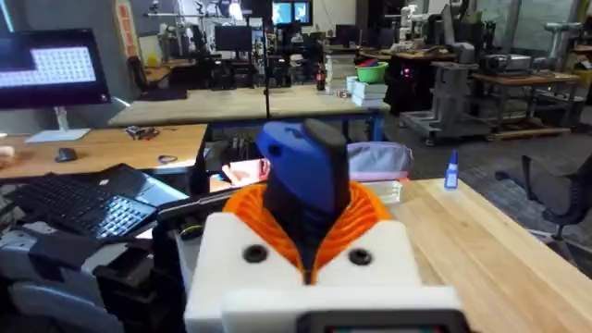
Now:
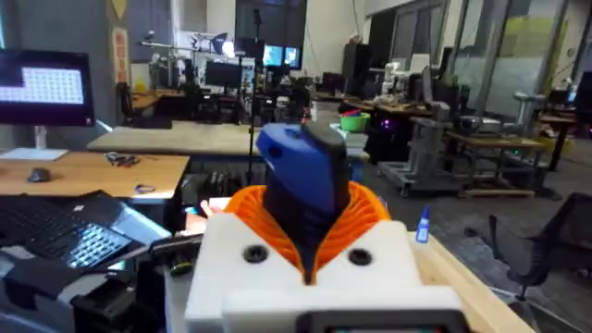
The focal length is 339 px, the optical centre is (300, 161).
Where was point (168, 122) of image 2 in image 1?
[184, 92]
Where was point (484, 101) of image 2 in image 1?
[511, 36]
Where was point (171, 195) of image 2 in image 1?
[193, 164]
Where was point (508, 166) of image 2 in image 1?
[540, 104]
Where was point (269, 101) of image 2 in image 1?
[282, 60]
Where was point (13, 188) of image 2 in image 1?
[40, 169]
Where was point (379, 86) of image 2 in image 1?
[396, 32]
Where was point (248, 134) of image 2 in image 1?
[263, 96]
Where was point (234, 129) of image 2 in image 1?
[249, 92]
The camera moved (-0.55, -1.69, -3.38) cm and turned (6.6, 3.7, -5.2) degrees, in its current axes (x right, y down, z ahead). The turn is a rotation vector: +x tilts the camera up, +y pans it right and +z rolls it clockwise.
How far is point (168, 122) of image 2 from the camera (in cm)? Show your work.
Match in image 1: (184, 92)
Lens distortion: small
With the camera's turn undone = (184, 92) rotated by (-6.6, -3.7, 5.2) degrees = (166, 120)
Shift in x = 166 - 168 = -2 px, too small to triangulate
Depth by eye ≈ 252.3 cm
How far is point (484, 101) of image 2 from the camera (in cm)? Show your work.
Match in image 1: (511, 36)
Lens distortion: small
With the camera's turn undone = (511, 36) rotated by (-6.6, -3.7, 5.2) degrees = (484, 99)
Shift in y = 99 - 101 = -2 px, too small to triangulate
Depth by eye ≈ 472.9 cm
